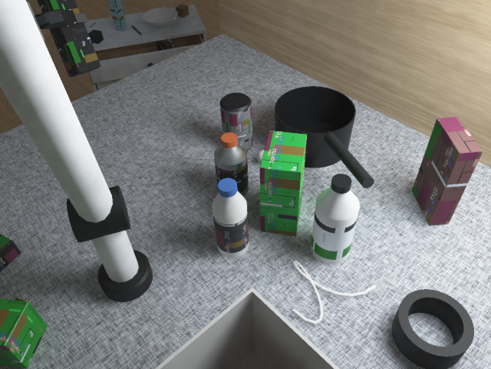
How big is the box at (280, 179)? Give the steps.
Real size: about 18.7 cm
Endpoints: (276, 233), (284, 132)
Apparent size = sqrt((284 - 276)^2 + (233 - 132)^2) = 101 px
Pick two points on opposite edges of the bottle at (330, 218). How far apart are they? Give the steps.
Real size: about 6.6 cm
Endpoints: (314, 216), (356, 222)
Apparent size = sqrt((356 - 314)^2 + (222 - 216)^2) = 42 px
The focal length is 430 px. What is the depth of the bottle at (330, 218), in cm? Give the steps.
Depth = focal length * real size / apparent size = 430 * 6.6 / 42 = 67.6 cm
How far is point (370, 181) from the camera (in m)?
0.72
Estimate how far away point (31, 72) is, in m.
0.37
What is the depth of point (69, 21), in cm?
67.6
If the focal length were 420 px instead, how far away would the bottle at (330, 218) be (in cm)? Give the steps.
Depth = focal length * real size / apparent size = 420 * 6.6 / 42 = 66.0 cm
